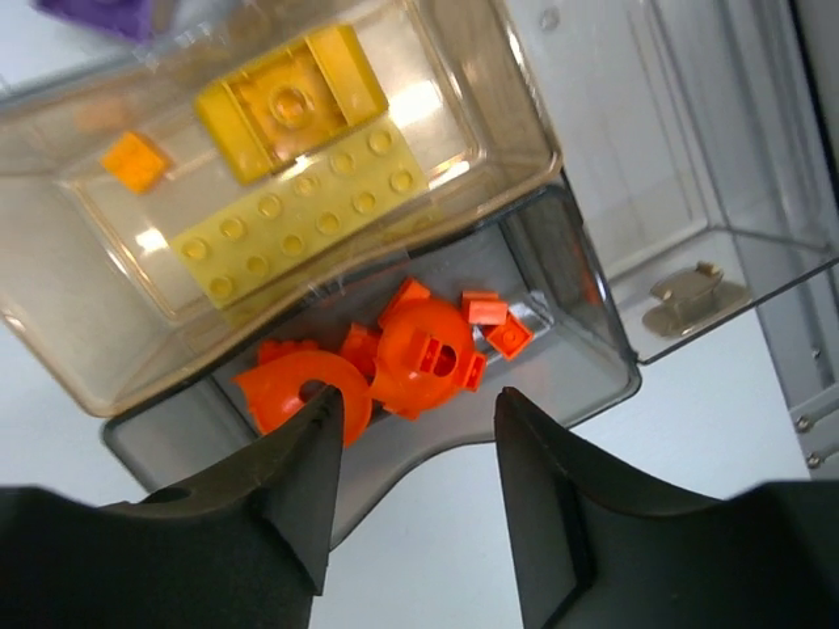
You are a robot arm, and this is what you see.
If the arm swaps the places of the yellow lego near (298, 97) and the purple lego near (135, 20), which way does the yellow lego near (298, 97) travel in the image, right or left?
Left.
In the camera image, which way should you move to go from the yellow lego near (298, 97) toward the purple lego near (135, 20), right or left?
Left.
